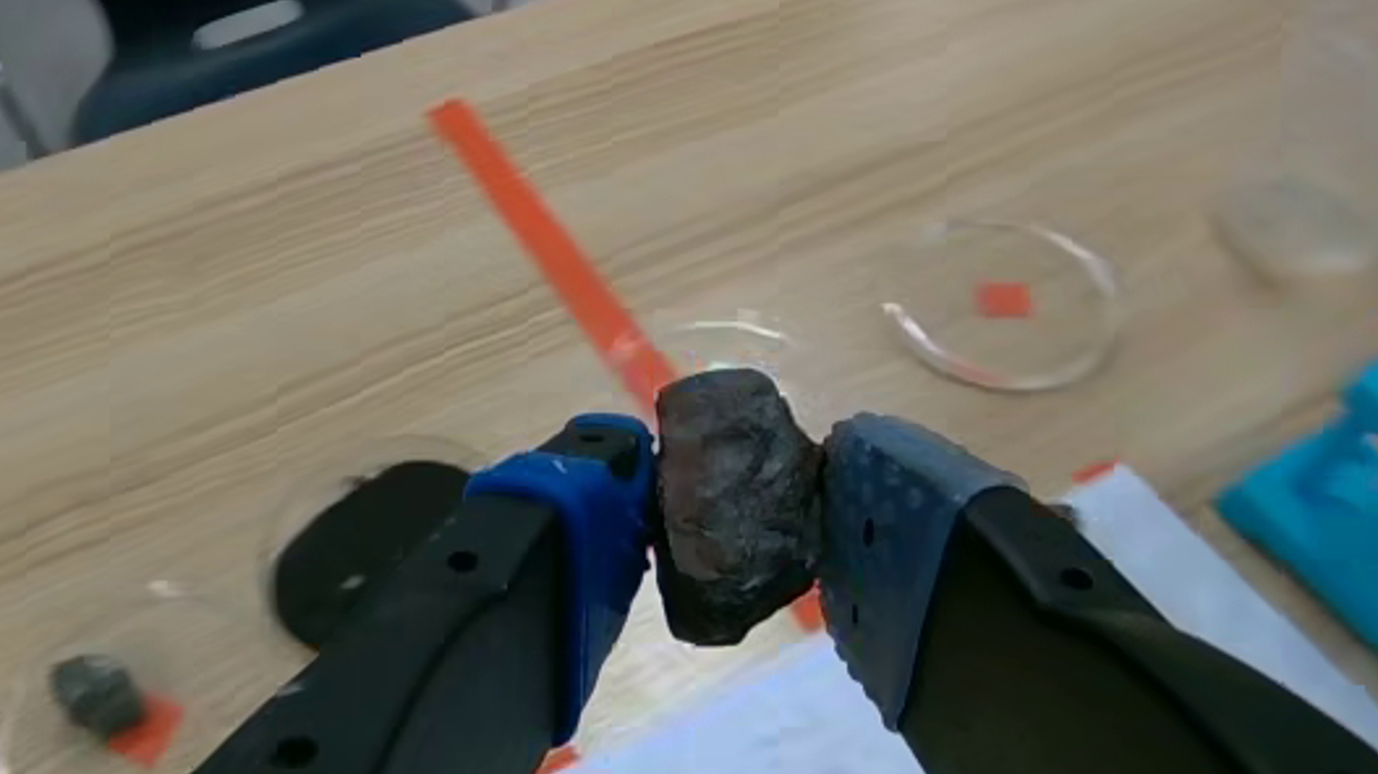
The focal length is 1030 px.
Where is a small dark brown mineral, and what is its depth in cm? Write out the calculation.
Pixel: (736, 545)
Edges: (736, 642), (741, 370)
Size in pixels = √((741 − 736)² + (642 − 370)²) = 272 px
True size ≈ 3.7 cm
Depth = focal length × true size ÷ size in pixels = 1030 × 3.7 ÷ 272 = 14.0 cm
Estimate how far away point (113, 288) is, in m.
0.433
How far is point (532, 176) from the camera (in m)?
0.470
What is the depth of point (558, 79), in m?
0.515
